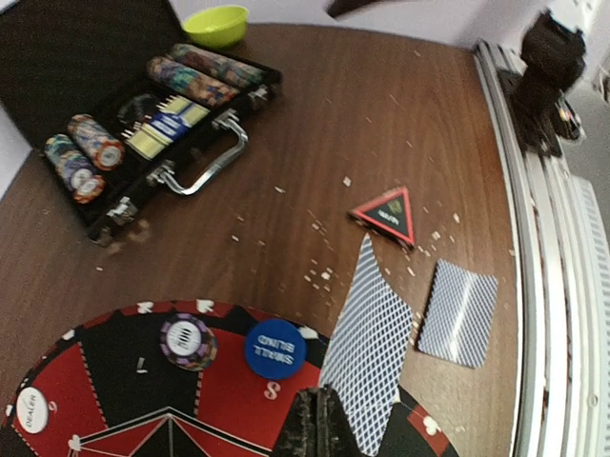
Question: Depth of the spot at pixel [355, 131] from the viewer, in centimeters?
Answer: around 36 centimeters

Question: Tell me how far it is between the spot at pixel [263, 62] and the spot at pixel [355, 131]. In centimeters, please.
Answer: around 21 centimeters

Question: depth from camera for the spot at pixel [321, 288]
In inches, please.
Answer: around 11 inches

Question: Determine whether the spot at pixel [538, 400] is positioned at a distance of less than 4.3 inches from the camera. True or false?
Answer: false

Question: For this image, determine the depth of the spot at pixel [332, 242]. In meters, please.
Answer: around 0.29 meters

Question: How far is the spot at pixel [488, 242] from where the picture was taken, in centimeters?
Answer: around 29 centimeters

